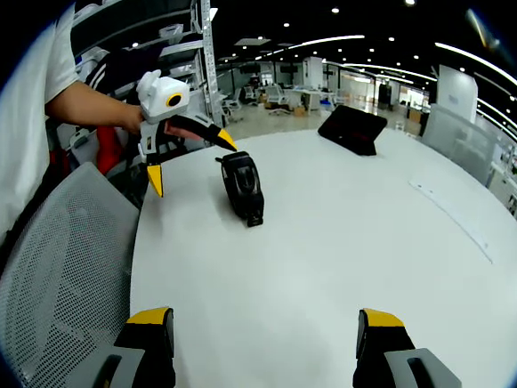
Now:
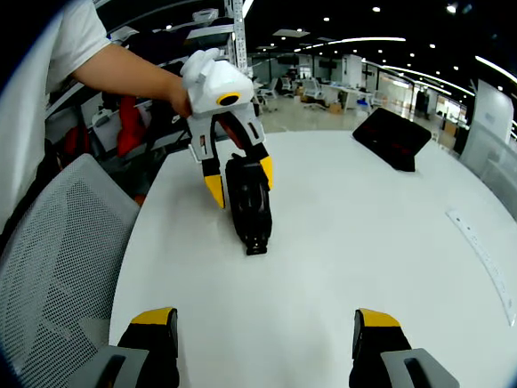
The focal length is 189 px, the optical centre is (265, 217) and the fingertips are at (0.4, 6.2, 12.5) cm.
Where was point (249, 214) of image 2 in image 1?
[245, 195]
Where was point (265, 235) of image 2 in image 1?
[260, 211]
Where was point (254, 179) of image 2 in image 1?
[248, 166]
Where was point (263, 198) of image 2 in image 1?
[256, 181]
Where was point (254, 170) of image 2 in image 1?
[247, 161]
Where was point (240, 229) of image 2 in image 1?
[239, 209]
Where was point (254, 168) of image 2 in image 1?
[246, 159]
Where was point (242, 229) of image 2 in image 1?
[241, 209]
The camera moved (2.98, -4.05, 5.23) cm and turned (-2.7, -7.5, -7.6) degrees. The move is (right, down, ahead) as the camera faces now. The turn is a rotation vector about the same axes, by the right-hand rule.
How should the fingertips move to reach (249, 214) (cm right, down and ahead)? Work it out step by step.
Same point in image 1: (245, 195)
Lens distortion: small
With the camera's turn undone = (245, 195) rotated by (2.7, 7.5, 7.6) degrees = (273, 185)
Parallax in y = 185 - 214 = -29 px
Pixels from centre = 185 - 217 = -32 px
Depth = (focal length * move down - pixels from centre * move ahead) / parallax = (189 * (-4.05) - (-32) * 5.23) / (-29) = (-765.45 - (-167.36)) / (-29) = -598.09 / (-29) = 20.6 cm
Right of the camera = (x - centre x) * depth / focal length = (249 - 265) * 20.6 / 189 = -1.7 cm
Down from the camera = (y - centre y) * depth / focal length = (214 - 217) * 20.6 / 189 = -0.3 cm
Offset = (right, down, depth) - fingertips = (-1.7, -0.3, 20.6) - (0.4, 6.2, 12.5) = (-2.1, -6.5, 8.1) cm
Is that point where the fingertips would close? no
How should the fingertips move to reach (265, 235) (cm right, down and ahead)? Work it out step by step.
Same point in image 1: (260, 211)
Lens distortion: small
With the camera's turn undone = (260, 211) rotated by (2.7, 7.5, 7.6) degrees = (286, 203)
Parallax in y = 203 - 235 = -32 px
Pixels from centre = 203 - 217 = -14 px
Depth = (focal length * move down - pixels from centre * move ahead) / parallax = (189 * (-4.05) - (-14) * 5.23) / (-32) = (-765.45 - (-73.22)) / (-32) = -692.23 / (-32) = 21.6 cm
Right of the camera = (x - centre x) * depth / focal length = (265 - 265) * 21.6 / 189 = 0.0 cm
Down from the camera = (y - centre y) * depth / focal length = (235 - 217) * 21.6 / 189 = 2.1 cm
Offset = (right, down, depth) - fingertips = (0.0, 2.1, 21.6) - (0.4, 6.2, 12.5) = (-0.4, -4.1, 9.1) cm
Is that point where the fingertips would close? no
